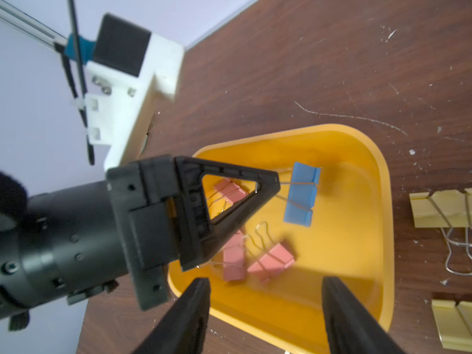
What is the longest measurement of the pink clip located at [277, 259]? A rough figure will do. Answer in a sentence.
The length of the pink clip located at [277, 259] is about 47 millimeters.

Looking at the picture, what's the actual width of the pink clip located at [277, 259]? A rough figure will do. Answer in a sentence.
Edge to edge, the pink clip located at [277, 259] spans 27 millimeters.

